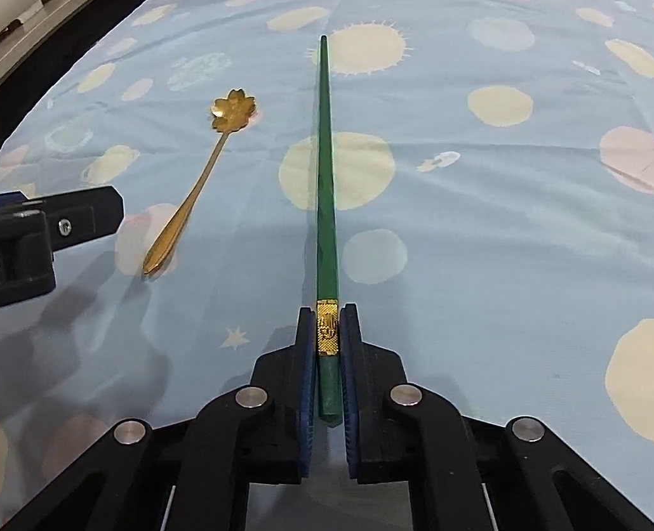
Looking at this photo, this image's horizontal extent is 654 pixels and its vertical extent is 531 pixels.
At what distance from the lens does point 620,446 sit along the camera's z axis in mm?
91

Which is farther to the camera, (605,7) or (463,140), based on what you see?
(605,7)

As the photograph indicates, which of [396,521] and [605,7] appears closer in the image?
[396,521]

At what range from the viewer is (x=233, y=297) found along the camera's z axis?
0.491 ft

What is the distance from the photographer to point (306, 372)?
9.0cm

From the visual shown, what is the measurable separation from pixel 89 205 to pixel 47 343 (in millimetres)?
86

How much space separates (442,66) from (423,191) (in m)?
0.097

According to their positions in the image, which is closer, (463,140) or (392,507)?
(392,507)

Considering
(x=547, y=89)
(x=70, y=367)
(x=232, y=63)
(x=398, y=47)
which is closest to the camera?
(x=70, y=367)

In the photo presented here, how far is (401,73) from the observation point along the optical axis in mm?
203

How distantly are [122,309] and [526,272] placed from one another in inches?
6.47

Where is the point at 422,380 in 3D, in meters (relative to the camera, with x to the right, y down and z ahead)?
(0.030, 0.038, 0.120)

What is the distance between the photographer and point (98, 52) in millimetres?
343

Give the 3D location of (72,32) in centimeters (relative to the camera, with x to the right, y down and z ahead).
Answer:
(-46.5, -40.4, 50.3)

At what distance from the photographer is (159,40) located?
310mm

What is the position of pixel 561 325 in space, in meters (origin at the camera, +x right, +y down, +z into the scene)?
(0.080, 0.023, 0.118)

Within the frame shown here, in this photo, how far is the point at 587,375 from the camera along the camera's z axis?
4.19 inches

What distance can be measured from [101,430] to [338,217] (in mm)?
132

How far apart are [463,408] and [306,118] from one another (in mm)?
159

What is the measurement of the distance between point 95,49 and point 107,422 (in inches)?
16.98

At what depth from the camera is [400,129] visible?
0.179 m

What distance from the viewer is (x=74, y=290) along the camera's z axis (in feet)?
0.550

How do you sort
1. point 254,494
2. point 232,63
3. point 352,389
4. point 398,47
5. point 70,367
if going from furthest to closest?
point 232,63, point 398,47, point 70,367, point 254,494, point 352,389
